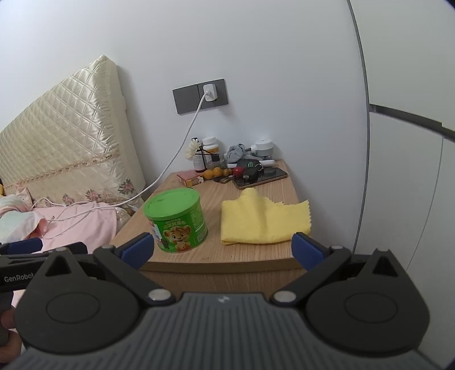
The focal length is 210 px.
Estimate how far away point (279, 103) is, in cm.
60.2
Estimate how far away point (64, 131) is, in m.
0.59
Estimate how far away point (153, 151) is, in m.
0.73
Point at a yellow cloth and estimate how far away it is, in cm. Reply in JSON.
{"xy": [250, 219], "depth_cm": 36.1}
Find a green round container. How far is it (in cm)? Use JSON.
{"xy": [174, 212], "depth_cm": 32.0}
